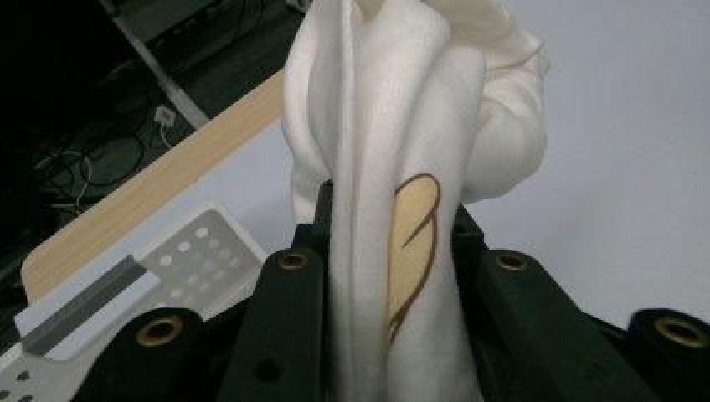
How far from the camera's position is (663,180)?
0.279 meters

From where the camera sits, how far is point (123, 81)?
1.719 metres

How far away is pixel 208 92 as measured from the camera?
5.061ft

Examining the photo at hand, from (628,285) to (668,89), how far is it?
0.200 m

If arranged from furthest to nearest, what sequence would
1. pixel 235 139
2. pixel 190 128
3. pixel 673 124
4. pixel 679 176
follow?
pixel 190 128, pixel 235 139, pixel 673 124, pixel 679 176

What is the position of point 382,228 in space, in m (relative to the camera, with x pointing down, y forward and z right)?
(0.005, 0.073, 0.006)

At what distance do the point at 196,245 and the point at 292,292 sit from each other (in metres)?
0.218

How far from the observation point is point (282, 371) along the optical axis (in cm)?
5.0

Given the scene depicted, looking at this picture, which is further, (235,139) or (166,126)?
(166,126)

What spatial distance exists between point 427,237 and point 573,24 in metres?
0.437

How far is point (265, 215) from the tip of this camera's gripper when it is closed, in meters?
0.245

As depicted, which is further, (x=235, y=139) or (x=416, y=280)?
(x=235, y=139)

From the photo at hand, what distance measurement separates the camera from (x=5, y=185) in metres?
1.244

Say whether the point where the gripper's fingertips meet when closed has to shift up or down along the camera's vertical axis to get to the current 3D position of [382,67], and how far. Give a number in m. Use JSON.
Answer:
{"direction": "up", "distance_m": 0.037}

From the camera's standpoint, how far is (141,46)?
1363 millimetres

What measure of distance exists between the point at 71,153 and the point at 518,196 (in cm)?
179.5

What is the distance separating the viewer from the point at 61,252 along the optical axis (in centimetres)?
39.4

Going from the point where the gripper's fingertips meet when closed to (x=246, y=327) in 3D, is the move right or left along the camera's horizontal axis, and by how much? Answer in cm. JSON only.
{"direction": "left", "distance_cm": 2.7}

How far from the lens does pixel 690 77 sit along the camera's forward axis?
0.325 m

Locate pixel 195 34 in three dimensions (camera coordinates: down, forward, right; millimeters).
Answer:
(-840, 1816, -805)

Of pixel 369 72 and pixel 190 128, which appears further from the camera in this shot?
pixel 190 128

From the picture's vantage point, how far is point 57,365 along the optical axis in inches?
9.19

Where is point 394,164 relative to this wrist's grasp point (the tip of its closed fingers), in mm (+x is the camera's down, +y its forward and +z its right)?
(-15, -38, -2)

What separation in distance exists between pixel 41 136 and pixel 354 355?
1.984 metres

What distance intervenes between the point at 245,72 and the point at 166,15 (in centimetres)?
34.8

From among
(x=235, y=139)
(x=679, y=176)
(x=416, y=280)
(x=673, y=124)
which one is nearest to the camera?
(x=416, y=280)

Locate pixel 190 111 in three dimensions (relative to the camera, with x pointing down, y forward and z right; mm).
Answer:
(-367, 1478, -674)
